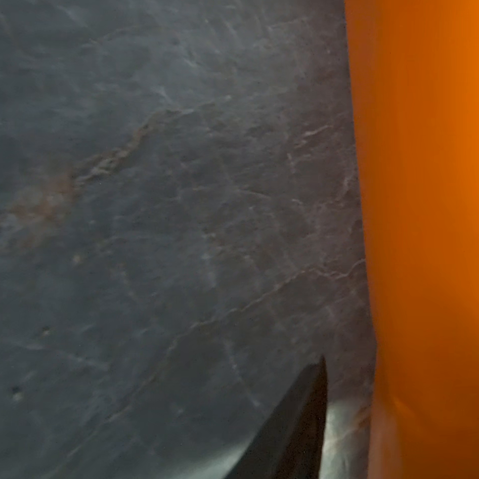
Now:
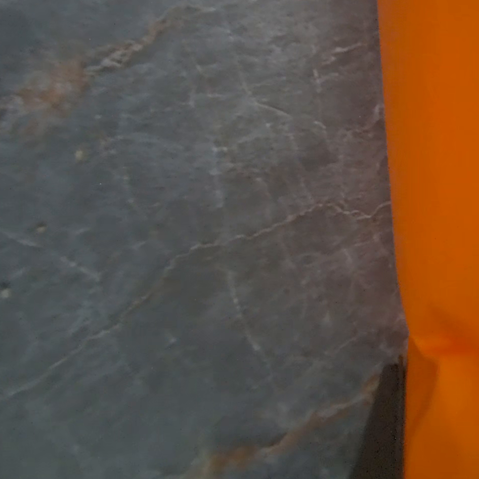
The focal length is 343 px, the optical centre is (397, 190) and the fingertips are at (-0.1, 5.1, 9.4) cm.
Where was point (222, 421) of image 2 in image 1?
[231, 472]
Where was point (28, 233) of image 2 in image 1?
[34, 338]
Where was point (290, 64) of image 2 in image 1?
[266, 152]
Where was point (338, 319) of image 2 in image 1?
[325, 367]
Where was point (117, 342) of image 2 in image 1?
[129, 421]
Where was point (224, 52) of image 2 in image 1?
[205, 148]
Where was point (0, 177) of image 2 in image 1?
[1, 291]
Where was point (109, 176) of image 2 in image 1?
[108, 275]
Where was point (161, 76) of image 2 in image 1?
[148, 177]
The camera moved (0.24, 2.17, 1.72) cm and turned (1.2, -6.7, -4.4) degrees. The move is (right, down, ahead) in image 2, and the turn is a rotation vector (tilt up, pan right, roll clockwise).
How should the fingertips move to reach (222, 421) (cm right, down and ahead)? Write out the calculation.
Match in image 1: (231, 472)
Lens distortion: small, but non-square pixels can throw off triangulation
Depth by eye ~ 9.1 cm
Right of the camera ~ -4.7 cm
Down from the camera ~ 5.7 cm
From the fingertips = (right, down, depth) - fingertips = (-4.7, 5.7, 9.1) - (-0.1, 5.1, 9.4) = (-4.6, 0.6, -0.3) cm
Would the fingertips close on that exact spot? maybe
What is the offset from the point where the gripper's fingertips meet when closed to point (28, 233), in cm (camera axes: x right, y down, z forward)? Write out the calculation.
Match in image 1: (34, 338)
Lens distortion: small, but non-square pixels can throw off triangulation
Depth by eye ~ 8.3 cm
Right of the camera = (x - centre x) * depth / focal length = (28 - 397) * 8.3 / 343 = -8.9 cm
Down from the camera = (y - centre y) * depth / focal length = (233 - 190) * 8.3 / 343 = 1.0 cm
From the fingertips = (right, down, depth) - fingertips = (-8.9, 1.0, 8.3) - (-0.1, 5.1, 9.4) = (-8.8, -4.1, -1.1) cm
Would the fingertips close on that exact spot? no
